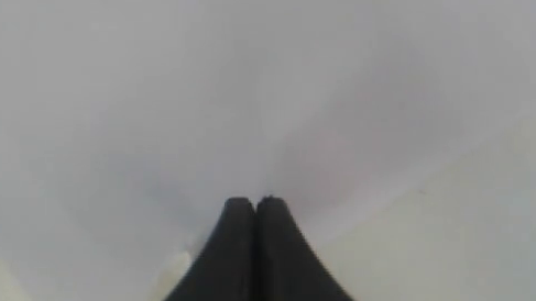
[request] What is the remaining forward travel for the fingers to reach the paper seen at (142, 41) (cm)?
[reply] 1.9cm
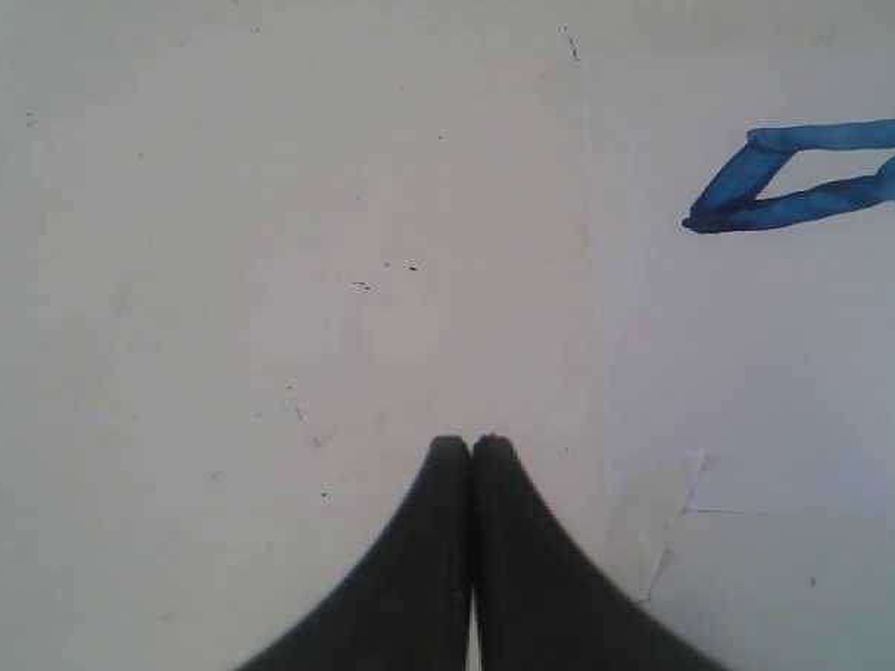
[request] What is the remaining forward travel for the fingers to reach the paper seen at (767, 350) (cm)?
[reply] 15.7cm
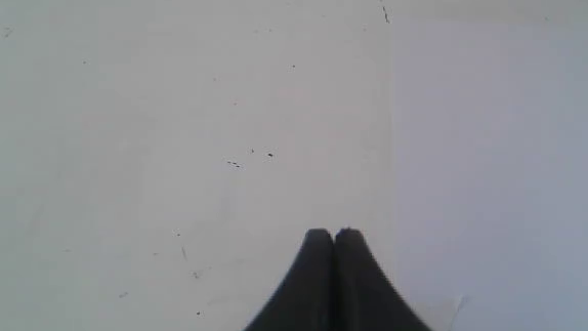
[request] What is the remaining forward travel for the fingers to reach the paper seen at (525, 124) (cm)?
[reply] 23.0cm
